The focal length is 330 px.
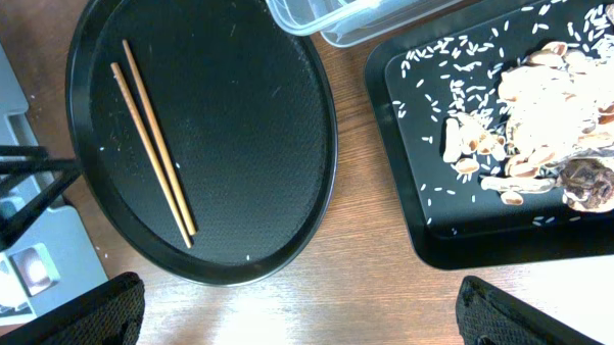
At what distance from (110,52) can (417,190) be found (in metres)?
0.380

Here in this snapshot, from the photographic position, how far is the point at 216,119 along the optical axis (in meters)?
0.358

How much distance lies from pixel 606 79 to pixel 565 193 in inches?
3.21

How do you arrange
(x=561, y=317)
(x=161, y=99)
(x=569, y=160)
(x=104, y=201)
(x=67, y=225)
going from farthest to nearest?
(x=67, y=225) > (x=104, y=201) > (x=161, y=99) > (x=561, y=317) > (x=569, y=160)

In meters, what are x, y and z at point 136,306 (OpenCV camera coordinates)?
(-0.048, 0.037, 0.091)

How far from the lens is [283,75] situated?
31.6 cm

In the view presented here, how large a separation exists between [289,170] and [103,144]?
0.273 m

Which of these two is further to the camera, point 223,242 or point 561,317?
point 223,242

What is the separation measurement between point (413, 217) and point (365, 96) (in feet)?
0.377

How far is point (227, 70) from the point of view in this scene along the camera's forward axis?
337 millimetres

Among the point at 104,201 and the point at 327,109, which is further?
the point at 104,201

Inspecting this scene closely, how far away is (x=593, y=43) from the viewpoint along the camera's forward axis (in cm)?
22.9

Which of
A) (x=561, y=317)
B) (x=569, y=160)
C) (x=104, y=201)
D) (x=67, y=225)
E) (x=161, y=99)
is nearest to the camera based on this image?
(x=569, y=160)

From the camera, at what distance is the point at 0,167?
0.226 metres

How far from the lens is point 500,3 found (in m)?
0.236

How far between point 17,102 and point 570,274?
27.12 inches

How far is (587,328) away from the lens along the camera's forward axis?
0.280 m

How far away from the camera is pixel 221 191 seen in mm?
381

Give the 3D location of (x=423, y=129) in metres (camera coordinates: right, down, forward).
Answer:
(0.099, -0.037, 0.284)

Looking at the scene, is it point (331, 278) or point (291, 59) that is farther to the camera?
point (331, 278)

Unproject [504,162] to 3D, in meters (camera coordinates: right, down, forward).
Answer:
(0.156, -0.008, 0.266)

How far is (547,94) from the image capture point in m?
0.241

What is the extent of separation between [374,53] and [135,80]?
28.6cm
